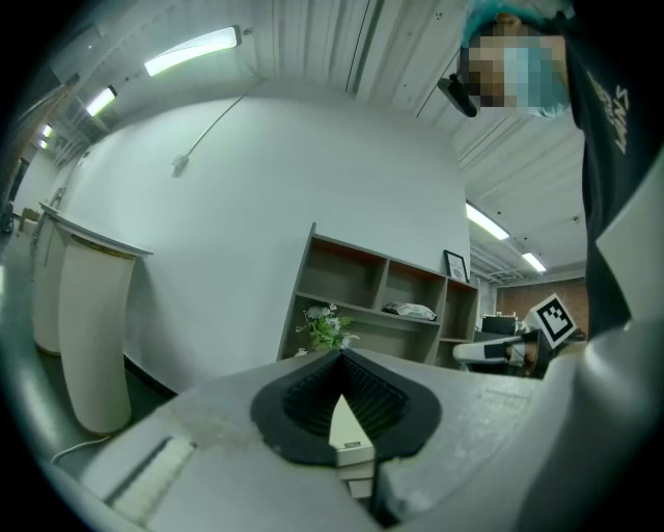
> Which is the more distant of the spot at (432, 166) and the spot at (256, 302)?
the spot at (432, 166)
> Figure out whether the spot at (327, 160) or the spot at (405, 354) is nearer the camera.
the spot at (405, 354)
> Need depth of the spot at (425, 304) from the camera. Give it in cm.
about 70.6 cm
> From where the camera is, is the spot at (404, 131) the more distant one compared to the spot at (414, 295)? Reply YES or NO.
YES
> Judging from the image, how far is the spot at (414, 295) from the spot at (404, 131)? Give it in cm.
about 128.4 cm
